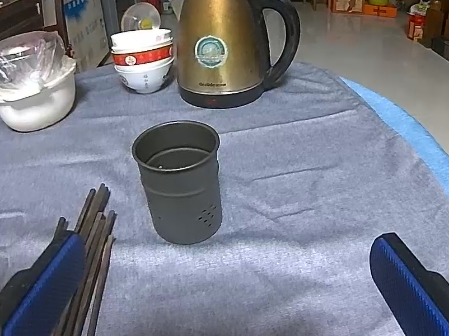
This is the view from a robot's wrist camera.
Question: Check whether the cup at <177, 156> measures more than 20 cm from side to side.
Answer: no

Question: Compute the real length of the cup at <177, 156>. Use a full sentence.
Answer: Taking its longest dimension, the cup at <177, 156> measures about 12.4 cm.

